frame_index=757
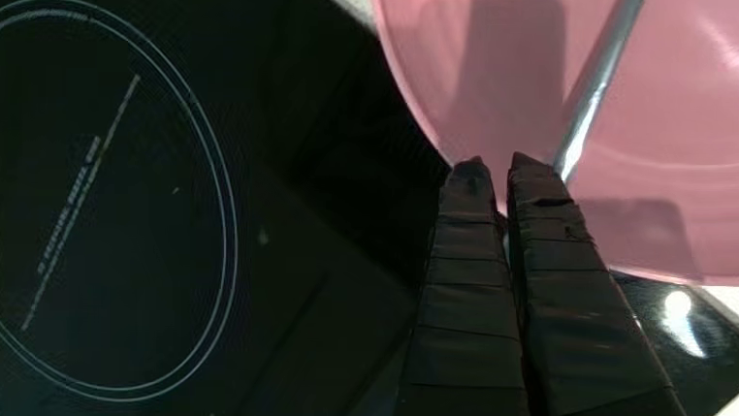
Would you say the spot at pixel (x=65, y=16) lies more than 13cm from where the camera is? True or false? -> true
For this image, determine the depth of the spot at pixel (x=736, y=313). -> about 19cm
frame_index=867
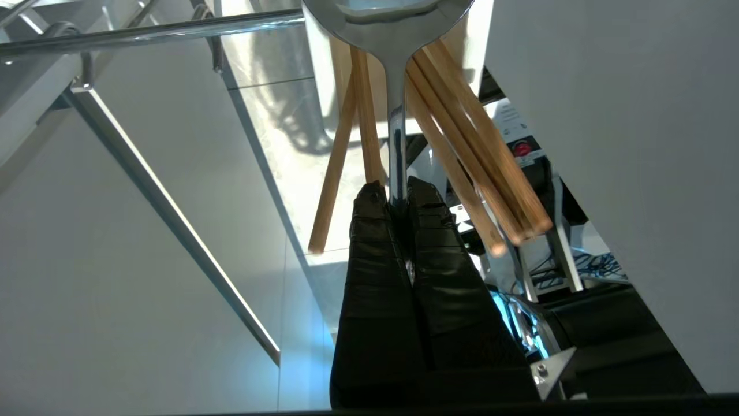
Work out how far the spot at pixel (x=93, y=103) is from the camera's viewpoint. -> about 32cm
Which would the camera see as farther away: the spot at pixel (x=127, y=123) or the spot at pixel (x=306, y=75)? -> the spot at pixel (x=306, y=75)
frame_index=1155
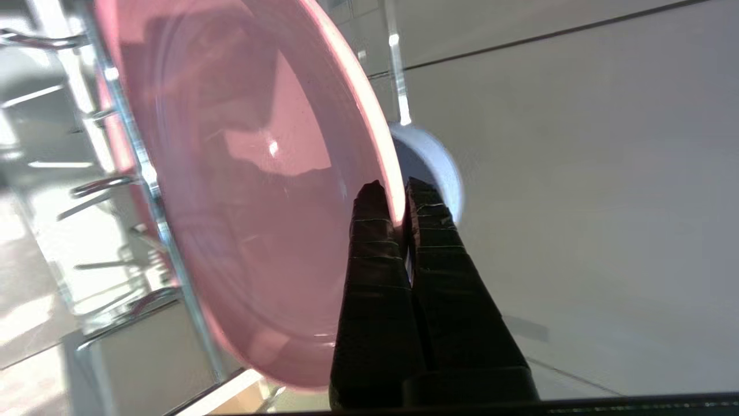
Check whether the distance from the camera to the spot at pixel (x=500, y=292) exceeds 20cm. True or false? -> true
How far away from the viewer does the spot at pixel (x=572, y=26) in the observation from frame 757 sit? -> about 19cm
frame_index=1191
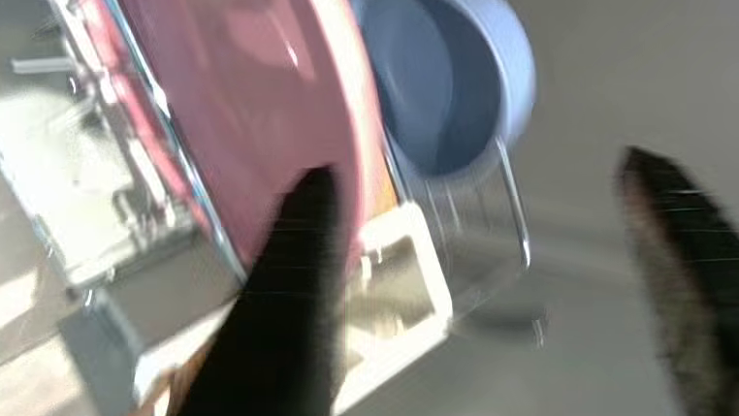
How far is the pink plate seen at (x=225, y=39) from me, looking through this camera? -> about 25cm
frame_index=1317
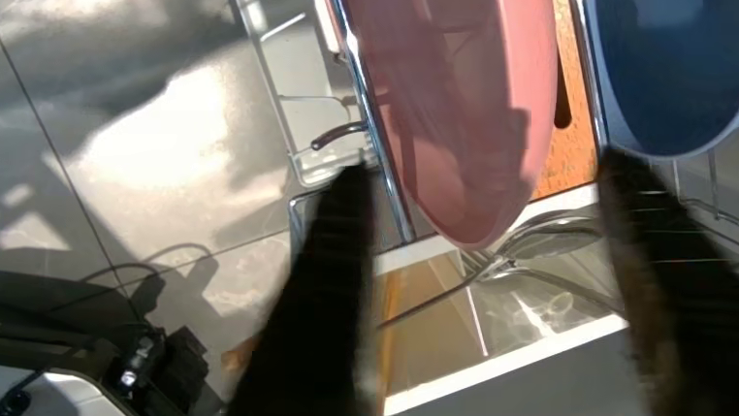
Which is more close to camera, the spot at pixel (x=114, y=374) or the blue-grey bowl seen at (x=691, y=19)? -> the blue-grey bowl seen at (x=691, y=19)
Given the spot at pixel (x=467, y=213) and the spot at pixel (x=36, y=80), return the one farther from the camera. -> the spot at pixel (x=36, y=80)
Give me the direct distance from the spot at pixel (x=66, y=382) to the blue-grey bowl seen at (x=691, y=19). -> about 61cm
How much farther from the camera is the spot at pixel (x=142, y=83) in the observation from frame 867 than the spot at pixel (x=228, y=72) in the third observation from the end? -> 26cm
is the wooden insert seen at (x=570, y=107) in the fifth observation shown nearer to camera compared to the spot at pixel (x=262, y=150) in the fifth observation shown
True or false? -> true
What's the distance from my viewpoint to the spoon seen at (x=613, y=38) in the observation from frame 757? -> about 18cm
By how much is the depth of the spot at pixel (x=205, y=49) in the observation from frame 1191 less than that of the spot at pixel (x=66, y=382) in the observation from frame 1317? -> 35cm
